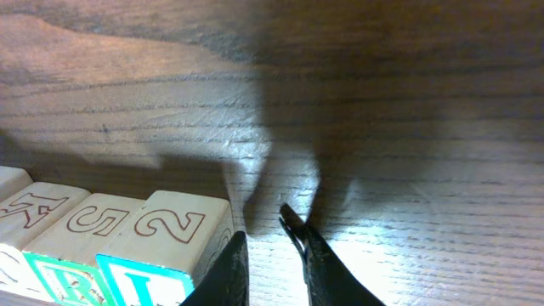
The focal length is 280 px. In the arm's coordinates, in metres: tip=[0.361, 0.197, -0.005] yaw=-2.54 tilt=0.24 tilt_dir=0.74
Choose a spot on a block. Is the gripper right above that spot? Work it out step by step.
Block: at (155, 262)
Spot straight below the gripper: (272, 240)
Error right in the picture ~ -0.026 m
Error up in the picture ~ 0.014 m (measured parallel to the ground, though from here the point appears below the landing spot)
Picture right, in the arm's axes = (cos(yaw), sin(yaw)) = (cos(-2.54), sin(-2.54)) = (-0.824, -0.566)
Picture up, in the arm's axes = (-sin(yaw), cos(yaw)) = (0.566, -0.824)
Move = error right * picture right + error up * picture up = -0.026 * (-0.824, -0.566) + 0.014 * (0.566, -0.824) = (0.029, 0.003) m
Target = tip + move = (0.361, 0.197) + (0.029, 0.003) = (0.390, 0.200) m
Length of the move = sqrt(0.029**2 + 0.003**2) = 0.029 m
Lined up (within 0.02 m)? 0.029 >= 0.02, so no
